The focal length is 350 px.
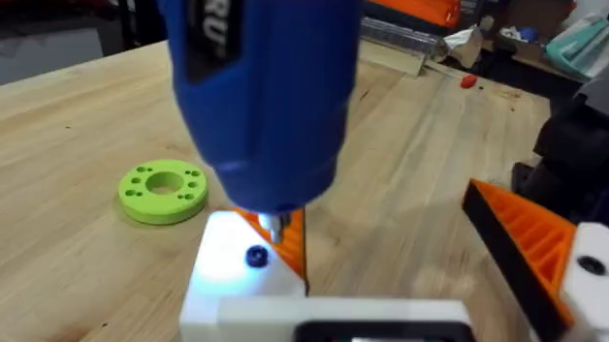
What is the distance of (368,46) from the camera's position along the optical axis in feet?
2.707

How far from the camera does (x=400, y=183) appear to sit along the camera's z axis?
47.5cm

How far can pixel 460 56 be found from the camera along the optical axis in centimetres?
118.8

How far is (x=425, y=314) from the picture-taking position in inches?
3.21

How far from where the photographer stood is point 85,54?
54.33 inches

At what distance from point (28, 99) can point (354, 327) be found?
1.924 ft

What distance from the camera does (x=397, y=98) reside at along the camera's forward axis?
2.287 ft

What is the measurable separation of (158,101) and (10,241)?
28.9cm

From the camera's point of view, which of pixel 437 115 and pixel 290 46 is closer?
pixel 290 46

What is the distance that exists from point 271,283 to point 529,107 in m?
0.853

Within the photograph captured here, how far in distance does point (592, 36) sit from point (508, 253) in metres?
1.980

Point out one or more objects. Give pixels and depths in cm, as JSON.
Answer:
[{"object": "blue screwdriver", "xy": [262, 93], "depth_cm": 9.0}, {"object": "screw", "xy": [256, 257], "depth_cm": 12.7}]

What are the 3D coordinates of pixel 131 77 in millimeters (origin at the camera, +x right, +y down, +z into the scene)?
(-288, -156, 587)

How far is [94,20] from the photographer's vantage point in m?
1.409

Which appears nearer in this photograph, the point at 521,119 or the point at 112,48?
the point at 521,119

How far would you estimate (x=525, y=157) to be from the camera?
59.1 centimetres

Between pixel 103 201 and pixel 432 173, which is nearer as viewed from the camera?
pixel 103 201

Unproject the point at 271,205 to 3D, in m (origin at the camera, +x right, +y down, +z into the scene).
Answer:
(-0.011, 0.012, 0.120)
